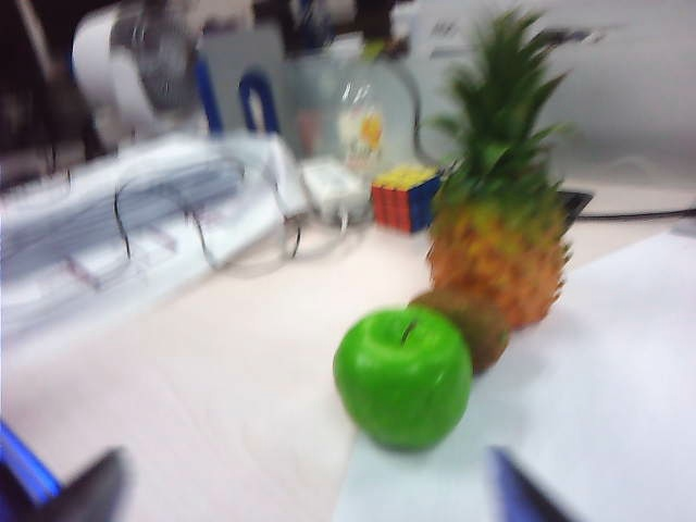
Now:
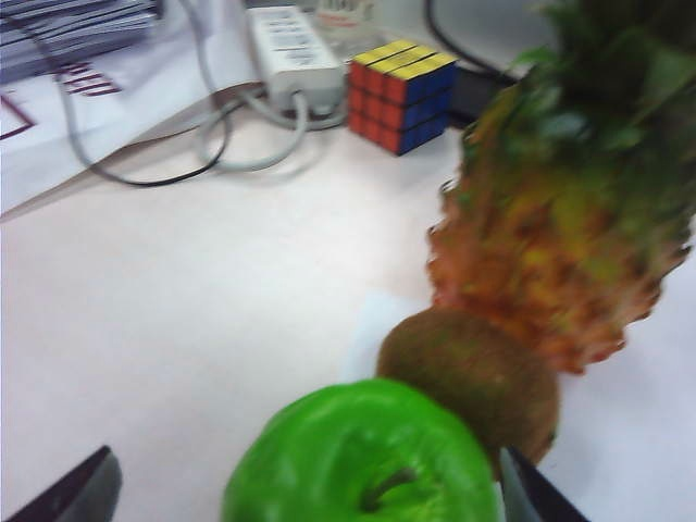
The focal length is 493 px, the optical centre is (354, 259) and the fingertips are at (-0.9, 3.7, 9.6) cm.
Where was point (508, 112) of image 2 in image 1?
[446, 185]
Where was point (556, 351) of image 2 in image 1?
[506, 305]
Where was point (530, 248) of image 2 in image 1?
[470, 244]
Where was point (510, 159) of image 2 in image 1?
[450, 206]
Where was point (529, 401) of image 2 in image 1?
[482, 315]
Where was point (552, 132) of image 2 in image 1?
[464, 188]
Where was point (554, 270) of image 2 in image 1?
[485, 252]
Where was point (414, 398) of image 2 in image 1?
[419, 308]
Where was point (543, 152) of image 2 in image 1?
[462, 199]
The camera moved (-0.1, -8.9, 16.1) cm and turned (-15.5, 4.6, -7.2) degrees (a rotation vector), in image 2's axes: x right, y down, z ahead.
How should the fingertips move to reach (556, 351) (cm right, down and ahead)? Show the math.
In image 1: (506, 305)
Lens distortion: small
With the camera's turn undone = (506, 305) rotated by (15.5, -4.6, 7.2) degrees = (466, 187)
Disparity in y = 187 - 351 = -164 px
Pixels from centre = 187 - 259 = -72 px
Depth = (focal length * move down - pixels from centre * move ahead) / disparity = (493 * (-8.9) - (-72) * 16.1) / (-164) = (-4387.7 - (-1159.2)) / (-164) = -3228.5 / (-164) = 19.7 cm
Right of the camera = (x - centre x) * depth / focal length = (556 - 354) * 19.7 / 493 = 8.1 cm
Down from the camera = (y - centre y) * depth / focal length = (351 - 259) * 19.7 / 493 = 3.7 cm
From the fingertips = (right, down, depth) - fingertips = (8.1, 3.7, 19.7) - (-0.9, 3.7, 9.6) = (9.0, 0.0, 10.1) cm
Would the fingertips close on that exact spot? no
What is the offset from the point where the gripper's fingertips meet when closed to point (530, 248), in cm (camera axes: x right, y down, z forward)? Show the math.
In image 1: (470, 244)
Lens distortion: small
With the camera's turn undone = (470, 244) rotated by (15.5, -4.6, 7.2) degrees = (442, 121)
Disparity in y = 121 - 248 = -127 px
Pixels from centre = 121 - 259 = -138 px
Depth = (focal length * move down - pixels from centre * move ahead) / disparity = (493 * (-8.9) - (-138) * 16.1) / (-127) = (-4387.7 - (-2221.8)) / (-127) = -2165.9 / (-127) = 17.1 cm
Right of the camera = (x - centre x) * depth / focal length = (530 - 354) * 17.1 / 493 = 6.1 cm
Down from the camera = (y - centre y) * depth / focal length = (248 - 259) * 17.1 / 493 = -0.4 cm
From the fingertips = (right, down, depth) - fingertips = (6.1, -0.4, 17.1) - (-0.9, 3.7, 9.6) = (7.0, -4.1, 7.5) cm
Would the fingertips close on that exact spot? no
